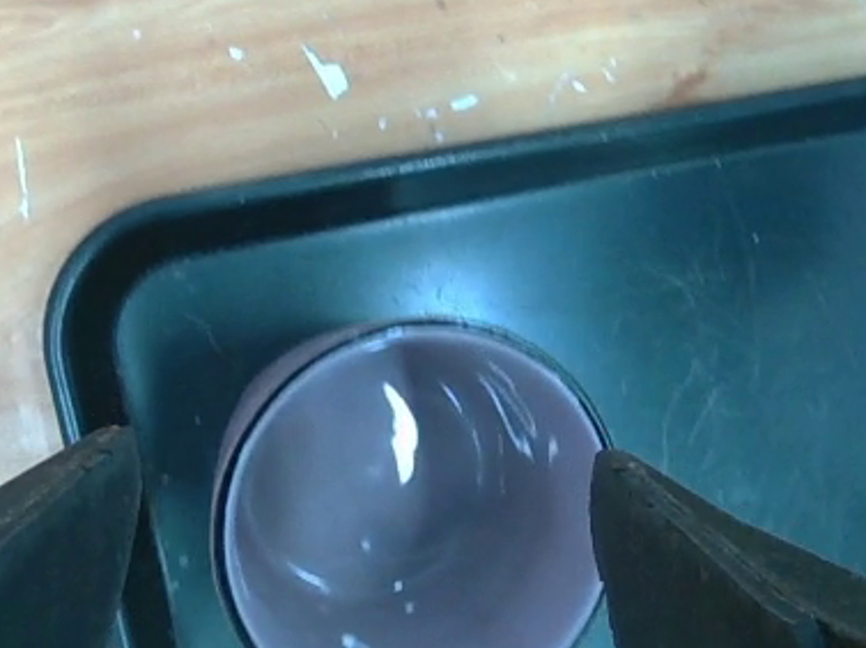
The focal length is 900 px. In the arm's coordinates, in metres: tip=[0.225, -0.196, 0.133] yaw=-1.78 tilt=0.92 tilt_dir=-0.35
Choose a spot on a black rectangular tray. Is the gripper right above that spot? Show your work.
Black rectangular tray: at (807, 295)
Spot straight below the gripper: (297, 426)
Error right in the image ≈ 0.171 m
Error up in the image ≈ 0.044 m
Image right, in the arm's axes = (cos(yaw), sin(yaw)) = (cos(-1.78), sin(-1.78)) = (-0.208, -0.978)
Image up, in the arm's axes = (-sin(yaw), cos(yaw)) = (0.978, -0.208)
Move = error right × image right + error up × image up = 0.171 × (-0.208, -0.978) + 0.044 × (0.978, -0.208) = (0.007, -0.176) m
New position = tip + move = (0.225, -0.196) + (0.007, -0.176) = (0.232, -0.372) m
Distance to move = √(0.007² + (-0.176)²) = 0.176 m
Lined up (within 0.02 m)? 0.176 ≥ 0.02, so no
